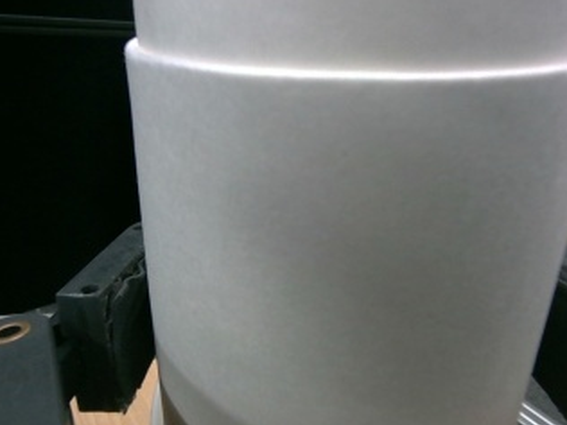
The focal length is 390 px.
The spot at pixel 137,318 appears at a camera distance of 7.4 cm.
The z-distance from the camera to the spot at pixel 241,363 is 5.6 cm.
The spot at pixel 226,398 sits 6.0 cm from the camera.
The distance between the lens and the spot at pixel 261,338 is 5.3 cm.
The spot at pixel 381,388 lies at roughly 5.3 cm from the camera.
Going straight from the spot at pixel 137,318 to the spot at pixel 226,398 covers 2.5 cm.
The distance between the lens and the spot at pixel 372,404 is 5.4 cm.
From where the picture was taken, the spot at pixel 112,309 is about 6.6 cm away.
